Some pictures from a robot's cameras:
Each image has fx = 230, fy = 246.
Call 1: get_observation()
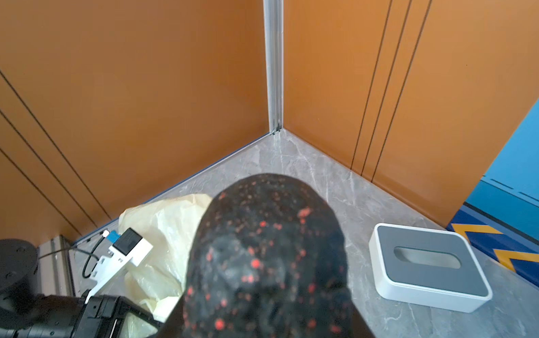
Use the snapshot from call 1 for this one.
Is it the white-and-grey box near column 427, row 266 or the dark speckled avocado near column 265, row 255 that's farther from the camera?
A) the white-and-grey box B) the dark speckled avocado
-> A)
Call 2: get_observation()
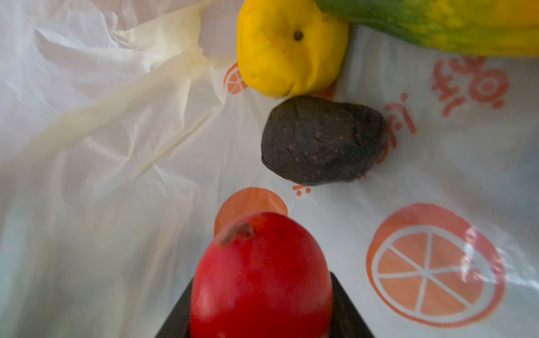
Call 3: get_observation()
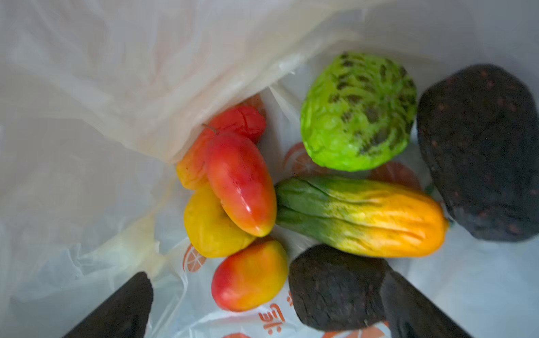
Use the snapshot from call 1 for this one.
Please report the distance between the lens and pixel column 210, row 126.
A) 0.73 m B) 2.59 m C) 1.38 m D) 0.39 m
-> A)
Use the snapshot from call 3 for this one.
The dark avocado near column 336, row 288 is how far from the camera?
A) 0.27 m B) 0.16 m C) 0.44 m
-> B)
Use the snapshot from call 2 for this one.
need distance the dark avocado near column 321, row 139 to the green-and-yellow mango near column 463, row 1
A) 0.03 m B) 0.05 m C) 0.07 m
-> C)
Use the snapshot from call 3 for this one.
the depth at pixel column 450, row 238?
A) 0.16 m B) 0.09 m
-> A)
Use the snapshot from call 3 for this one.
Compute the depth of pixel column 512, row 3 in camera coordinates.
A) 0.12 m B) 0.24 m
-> A)
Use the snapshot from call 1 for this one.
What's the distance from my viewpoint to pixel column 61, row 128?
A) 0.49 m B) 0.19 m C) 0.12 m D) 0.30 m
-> A)
